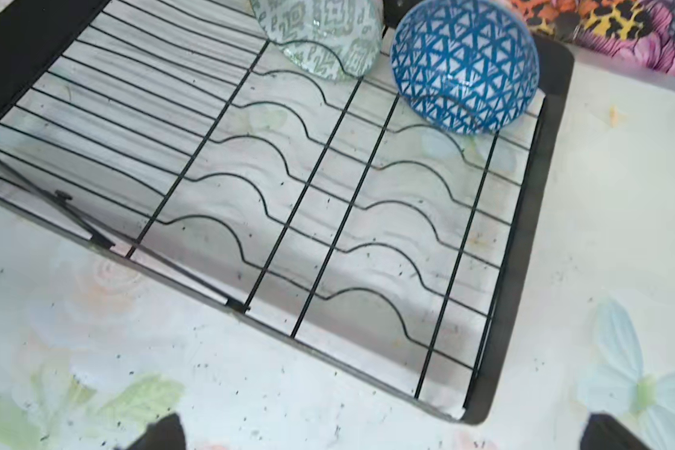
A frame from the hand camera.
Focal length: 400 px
How wide does the hand have to open to take the blue lattice bowl near 466,68? Use inches. Tell me briefly.
Around 4.6 inches across.
How far away does the dish rack sit from the point where this was shot? Use inches. Answer in a sentence.
Its depth is about 12.9 inches.
Need the farther of the blue lattice bowl near 466,68 and the grey-green patterned bowl near 314,0 from the camera. Answer in a sentence.
That would be the grey-green patterned bowl.
